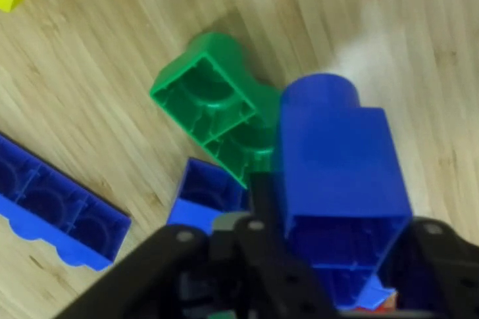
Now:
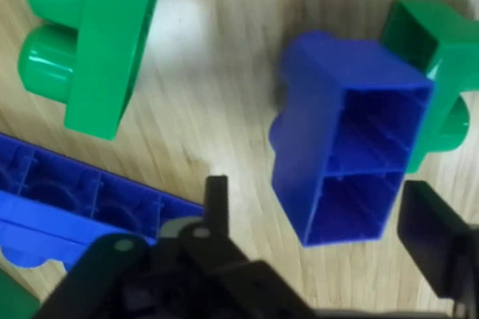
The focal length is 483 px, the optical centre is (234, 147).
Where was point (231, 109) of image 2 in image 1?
[421, 132]
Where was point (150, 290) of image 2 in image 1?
on the gripper
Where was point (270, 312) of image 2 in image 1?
on the gripper
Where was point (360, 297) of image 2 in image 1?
out of view
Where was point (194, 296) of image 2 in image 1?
on the gripper
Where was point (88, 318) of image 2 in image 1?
on the gripper
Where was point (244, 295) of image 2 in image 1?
on the gripper
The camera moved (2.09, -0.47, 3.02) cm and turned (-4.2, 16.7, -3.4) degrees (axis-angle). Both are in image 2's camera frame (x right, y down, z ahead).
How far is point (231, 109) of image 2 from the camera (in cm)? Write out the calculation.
Same point in image 1: (421, 132)
Lens distortion: small
Without the rotation = (421, 132) rotated by (4.2, -16.7, 3.4) degrees = (274, 105)
Disparity in x = 274 − 231 = 43 px
Pixels from centre = 274 − 234 = 40 px
Depth = (focal length × move right − pixels from centre × move ahead) ÷ disparity = (483 × 2.09 − 40 × 3.02) ÷ 43 = (1009.47 − 120.8) ÷ 43 = 888.67 ÷ 43 = 20.7 cm
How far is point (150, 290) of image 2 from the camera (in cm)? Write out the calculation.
Same point in image 1: it moves with the camera, so can't triangulate
Estimated depth ≈ 11.2 cm
